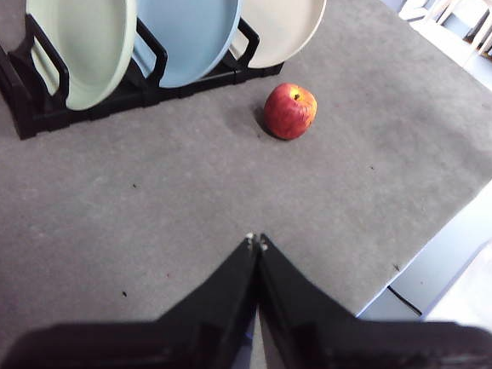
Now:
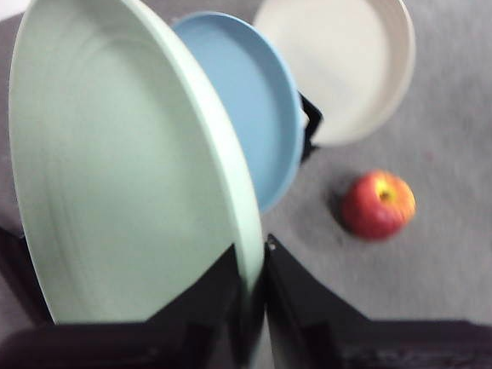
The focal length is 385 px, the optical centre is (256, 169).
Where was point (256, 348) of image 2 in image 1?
on the gripper
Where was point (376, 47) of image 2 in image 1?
[306, 0]
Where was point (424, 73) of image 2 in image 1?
[343, 58]
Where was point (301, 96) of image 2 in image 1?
[246, 25]
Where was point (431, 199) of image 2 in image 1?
[332, 129]
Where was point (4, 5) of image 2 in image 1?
out of view
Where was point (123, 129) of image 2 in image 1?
out of view
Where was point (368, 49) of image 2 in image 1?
[300, 2]
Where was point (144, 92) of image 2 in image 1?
out of view
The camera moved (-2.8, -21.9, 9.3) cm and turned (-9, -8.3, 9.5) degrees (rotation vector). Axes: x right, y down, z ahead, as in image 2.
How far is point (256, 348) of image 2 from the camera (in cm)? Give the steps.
Same point in image 1: it moves with the camera, so can't triangulate
Estimated depth ≈ 11.3 cm
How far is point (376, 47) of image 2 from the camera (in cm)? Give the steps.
Same point in image 1: (306, 0)
Lens distortion: small
With the camera's turn undone = (306, 0) rotated by (9, 8.3, -9.5) degrees = (334, -96)
Shift in y = -96 - 47 = -143 px
Pixels from centre = -96 - 169 = -265 px
Depth = (focal length · move down - pixels from centre · move ahead) / shift = (385 · (-21.9) - (-265) · 9.3) / (-143) = (-8431.5 - (-2464.5)) / (-143) = -5967 / (-143) = 41.7 cm
